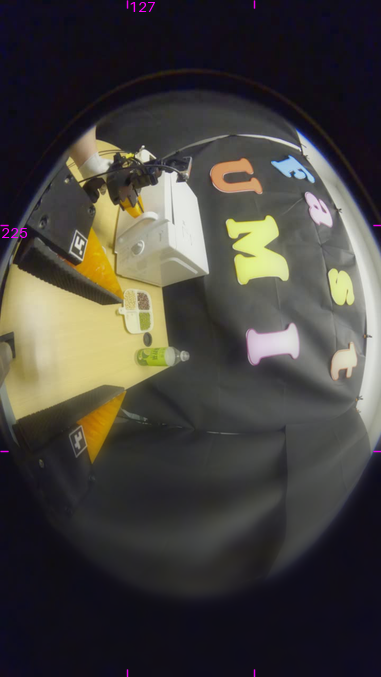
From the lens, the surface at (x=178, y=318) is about 0.88 metres away.
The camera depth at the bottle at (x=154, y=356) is 0.51 metres.
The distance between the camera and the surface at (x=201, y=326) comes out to 0.83 metres.
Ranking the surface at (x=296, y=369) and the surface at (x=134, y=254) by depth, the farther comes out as the surface at (x=296, y=369).
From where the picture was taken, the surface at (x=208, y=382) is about 0.82 metres away.
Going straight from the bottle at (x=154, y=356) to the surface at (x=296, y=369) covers 0.71 metres.
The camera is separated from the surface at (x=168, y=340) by 0.91 metres.
